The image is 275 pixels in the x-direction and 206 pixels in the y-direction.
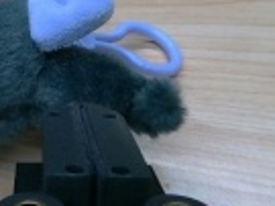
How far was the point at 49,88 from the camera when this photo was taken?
0.11 m

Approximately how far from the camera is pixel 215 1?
0.649 ft

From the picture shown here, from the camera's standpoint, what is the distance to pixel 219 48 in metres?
0.18

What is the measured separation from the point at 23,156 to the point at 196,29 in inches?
3.44

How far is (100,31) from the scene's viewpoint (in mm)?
182

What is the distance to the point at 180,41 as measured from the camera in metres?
0.18

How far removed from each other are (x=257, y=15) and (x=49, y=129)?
5.07 inches

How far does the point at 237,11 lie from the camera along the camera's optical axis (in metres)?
0.20

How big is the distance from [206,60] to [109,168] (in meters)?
0.11

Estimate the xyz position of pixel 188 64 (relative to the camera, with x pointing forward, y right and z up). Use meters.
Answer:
(0.174, 0.018, 0.014)

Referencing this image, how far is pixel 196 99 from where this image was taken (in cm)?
16.4

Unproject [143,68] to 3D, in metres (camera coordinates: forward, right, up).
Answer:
(0.170, 0.001, 0.013)

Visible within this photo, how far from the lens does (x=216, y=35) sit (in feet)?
0.61

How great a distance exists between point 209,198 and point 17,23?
0.252 ft

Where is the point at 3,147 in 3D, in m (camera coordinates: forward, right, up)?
(0.146, -0.046, -0.015)

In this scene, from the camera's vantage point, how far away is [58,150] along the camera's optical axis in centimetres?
8.2
